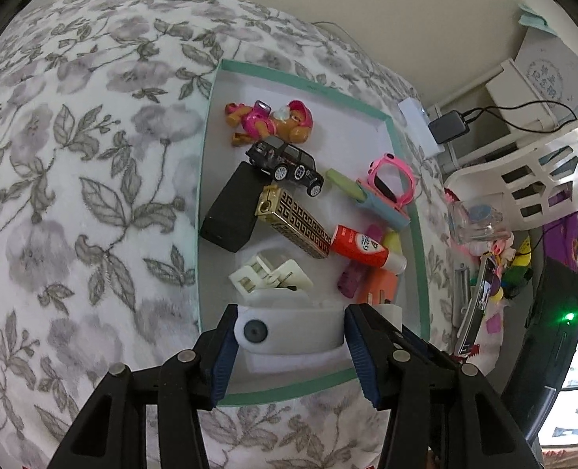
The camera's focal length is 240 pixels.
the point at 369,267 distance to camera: 22.9 cm
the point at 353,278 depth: 22.2 cm
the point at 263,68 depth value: 21.1 cm
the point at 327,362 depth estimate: 19.8 cm
